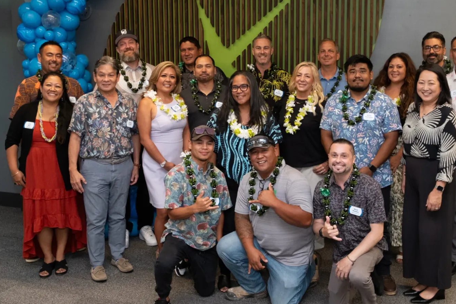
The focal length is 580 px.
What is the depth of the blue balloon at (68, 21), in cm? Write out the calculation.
Opposite edges: (60, 20), (79, 20)
Real size: about 17.6 cm
Apparent size = 79 - 60 = 19 px
Distance = focal length * real size / apparent size = 580 * 17.6 / 19 = 537.3 cm
